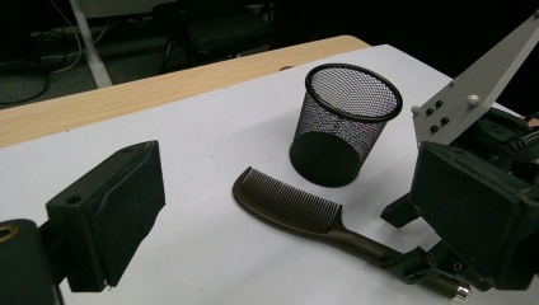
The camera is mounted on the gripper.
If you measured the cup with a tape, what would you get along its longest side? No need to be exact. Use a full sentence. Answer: The length of the cup is about 125 millimetres.
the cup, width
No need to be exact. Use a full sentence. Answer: The span of the cup from edge to edge is 75 millimetres.
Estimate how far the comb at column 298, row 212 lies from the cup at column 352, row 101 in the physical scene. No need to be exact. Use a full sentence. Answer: The direct distance between the cup at column 352, row 101 and the comb at column 298, row 212 works out to 135 millimetres.
